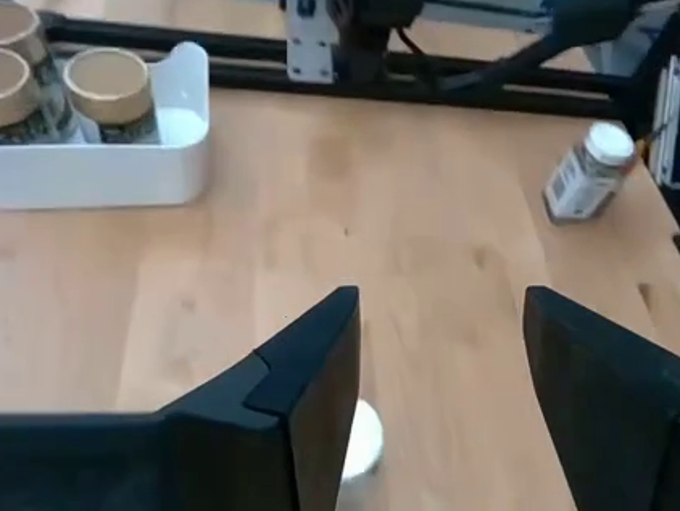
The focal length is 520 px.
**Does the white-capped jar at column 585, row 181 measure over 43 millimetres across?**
yes

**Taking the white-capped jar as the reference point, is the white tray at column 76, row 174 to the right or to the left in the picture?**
left

